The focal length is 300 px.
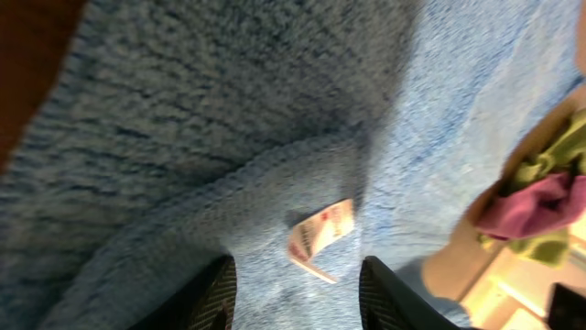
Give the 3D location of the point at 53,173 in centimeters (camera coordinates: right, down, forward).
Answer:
(-4.4, 0.1, 5.3)

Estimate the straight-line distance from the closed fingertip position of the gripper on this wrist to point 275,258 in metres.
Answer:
0.01

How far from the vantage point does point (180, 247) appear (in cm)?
7.8

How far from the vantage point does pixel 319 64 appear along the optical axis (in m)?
0.08

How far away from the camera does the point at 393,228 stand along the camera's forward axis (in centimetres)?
17.4

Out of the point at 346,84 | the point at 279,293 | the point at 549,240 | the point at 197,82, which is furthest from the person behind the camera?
the point at 549,240

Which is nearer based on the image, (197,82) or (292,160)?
(197,82)

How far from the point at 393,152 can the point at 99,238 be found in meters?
0.10

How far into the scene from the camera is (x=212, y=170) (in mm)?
74

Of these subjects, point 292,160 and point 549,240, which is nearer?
point 292,160

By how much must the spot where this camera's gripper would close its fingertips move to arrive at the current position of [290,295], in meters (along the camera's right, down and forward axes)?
(-0.001, 0.022, 0.031)

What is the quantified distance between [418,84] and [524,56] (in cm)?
9.5

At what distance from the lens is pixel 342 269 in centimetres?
14.6

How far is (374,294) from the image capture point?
0.08 metres

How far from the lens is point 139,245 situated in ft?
0.23

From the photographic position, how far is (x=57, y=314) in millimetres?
68

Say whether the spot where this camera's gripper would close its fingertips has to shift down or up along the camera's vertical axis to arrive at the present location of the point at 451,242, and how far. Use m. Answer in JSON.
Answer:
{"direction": "down", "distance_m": 0.057}

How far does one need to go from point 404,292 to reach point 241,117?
56 millimetres

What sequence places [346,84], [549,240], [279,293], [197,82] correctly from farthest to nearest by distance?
[549,240] > [279,293] > [346,84] > [197,82]

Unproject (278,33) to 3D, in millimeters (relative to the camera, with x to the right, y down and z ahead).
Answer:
(-4, -29, 66)

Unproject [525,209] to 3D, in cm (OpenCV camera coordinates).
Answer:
(27.1, 5.2, 34.7)

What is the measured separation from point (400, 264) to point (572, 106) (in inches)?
13.86

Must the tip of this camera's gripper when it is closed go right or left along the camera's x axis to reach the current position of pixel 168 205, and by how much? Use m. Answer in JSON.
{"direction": "left", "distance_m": 0.029}

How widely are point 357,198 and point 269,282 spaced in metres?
0.05

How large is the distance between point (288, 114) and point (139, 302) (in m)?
0.06

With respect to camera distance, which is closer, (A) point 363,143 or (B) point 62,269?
(B) point 62,269

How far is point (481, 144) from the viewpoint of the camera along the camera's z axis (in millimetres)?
195
